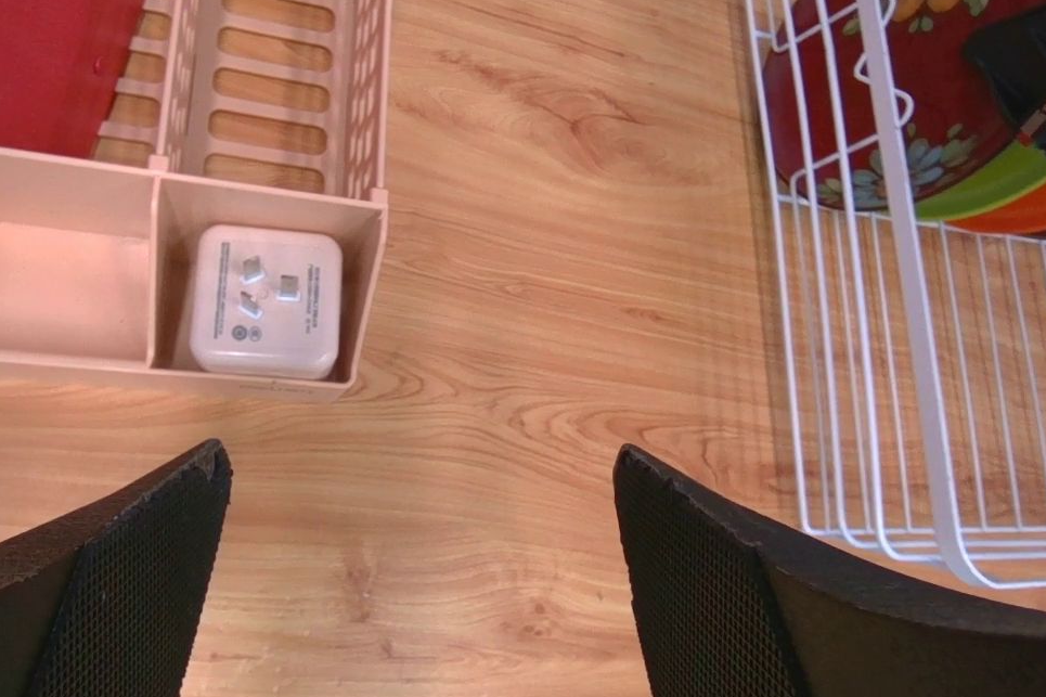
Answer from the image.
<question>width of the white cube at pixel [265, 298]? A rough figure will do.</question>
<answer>~56 millimetres</answer>
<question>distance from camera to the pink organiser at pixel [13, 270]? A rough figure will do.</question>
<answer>~283 millimetres</answer>
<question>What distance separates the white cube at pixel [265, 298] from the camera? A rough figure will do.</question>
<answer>~274 millimetres</answer>
